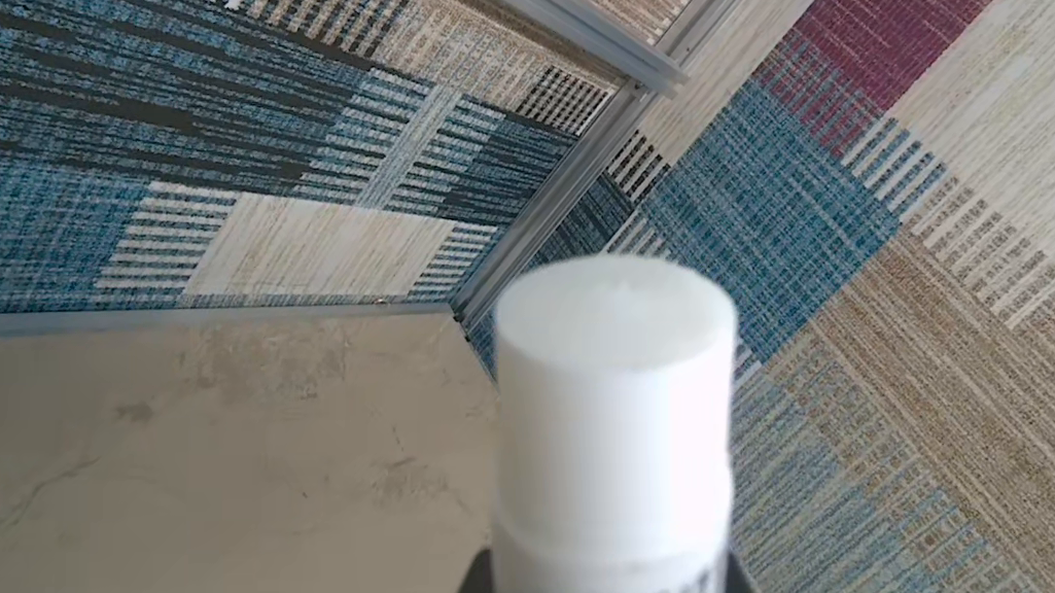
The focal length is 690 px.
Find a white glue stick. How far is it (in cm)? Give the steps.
Position in the image: (617, 329)
Opposite edges: (492, 543), (726, 547)
Apparent span = sqrt((726 - 492)**2 + (547 - 543)**2) = 234 px
Actual span ~ 2.3 cm
Distance from the camera = focal length * actual span / apparent span = 690 * 2.3 / 234 = 6.8 cm
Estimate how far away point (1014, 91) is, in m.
0.61
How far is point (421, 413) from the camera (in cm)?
68.3
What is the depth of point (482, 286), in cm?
87.5
